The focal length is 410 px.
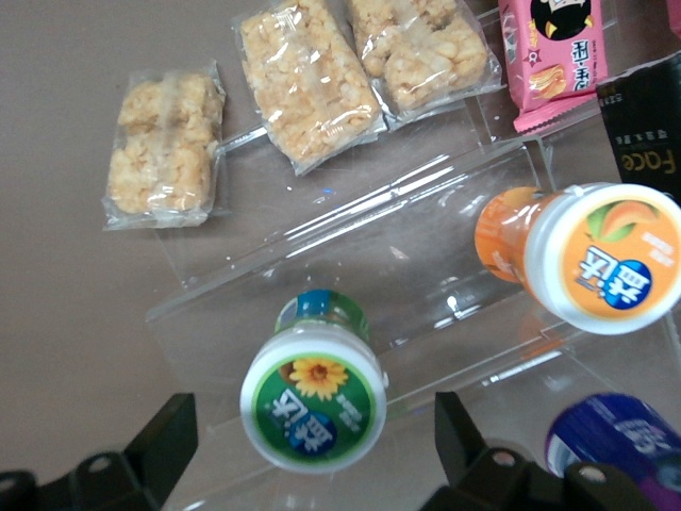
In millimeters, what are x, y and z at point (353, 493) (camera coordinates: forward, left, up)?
(321, -7, -187)

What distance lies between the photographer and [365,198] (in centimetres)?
30.5

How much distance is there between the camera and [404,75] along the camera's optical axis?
24.4cm

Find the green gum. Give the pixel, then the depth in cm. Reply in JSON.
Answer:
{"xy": [313, 395], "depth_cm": 15.0}

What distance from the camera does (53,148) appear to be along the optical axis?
30.0 centimetres

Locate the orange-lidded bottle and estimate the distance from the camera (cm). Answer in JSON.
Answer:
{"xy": [581, 256], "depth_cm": 14.2}

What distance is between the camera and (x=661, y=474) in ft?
0.417

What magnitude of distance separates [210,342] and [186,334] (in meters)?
0.019

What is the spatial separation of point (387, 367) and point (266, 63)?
238 millimetres

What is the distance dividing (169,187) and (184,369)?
0.154m

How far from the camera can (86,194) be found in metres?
0.305

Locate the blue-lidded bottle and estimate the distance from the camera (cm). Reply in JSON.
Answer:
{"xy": [616, 440], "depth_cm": 14.6}

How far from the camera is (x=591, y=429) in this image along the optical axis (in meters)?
0.156

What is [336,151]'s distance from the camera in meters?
0.266

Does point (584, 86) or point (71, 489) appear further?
point (584, 86)

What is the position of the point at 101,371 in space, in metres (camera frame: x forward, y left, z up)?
(0.325, 0.195, -0.092)

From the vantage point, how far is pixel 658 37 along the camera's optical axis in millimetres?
288

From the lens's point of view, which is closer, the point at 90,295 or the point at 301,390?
the point at 301,390

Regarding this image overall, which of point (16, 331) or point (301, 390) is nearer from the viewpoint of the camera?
point (301, 390)

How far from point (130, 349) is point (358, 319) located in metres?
0.214
